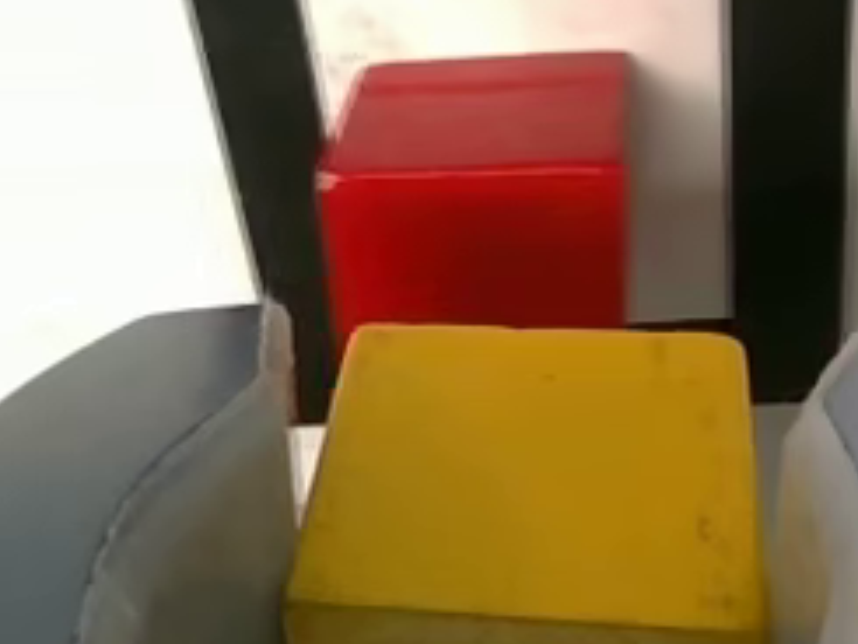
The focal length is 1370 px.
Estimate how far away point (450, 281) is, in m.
0.187
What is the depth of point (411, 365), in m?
0.137
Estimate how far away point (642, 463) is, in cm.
12.2
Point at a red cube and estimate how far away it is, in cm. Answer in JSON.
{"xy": [478, 173], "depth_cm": 17.7}
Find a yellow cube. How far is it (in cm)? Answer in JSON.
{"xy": [523, 593], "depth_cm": 11.3}
